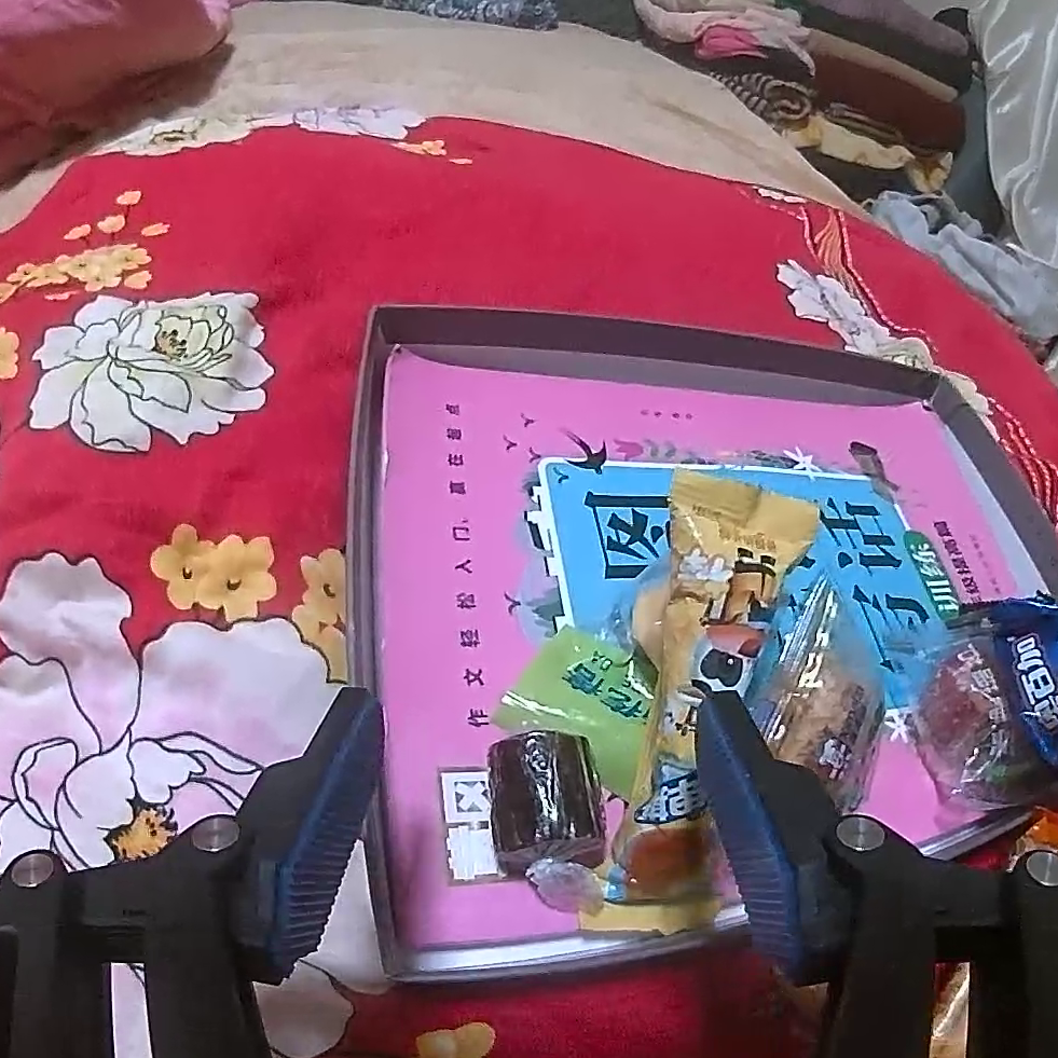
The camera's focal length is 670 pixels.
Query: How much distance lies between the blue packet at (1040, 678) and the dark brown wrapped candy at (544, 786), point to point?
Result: roughly 15.6 cm
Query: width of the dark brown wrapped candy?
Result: Approximately 2.5 cm.
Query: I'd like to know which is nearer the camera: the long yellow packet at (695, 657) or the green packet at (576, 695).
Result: the long yellow packet
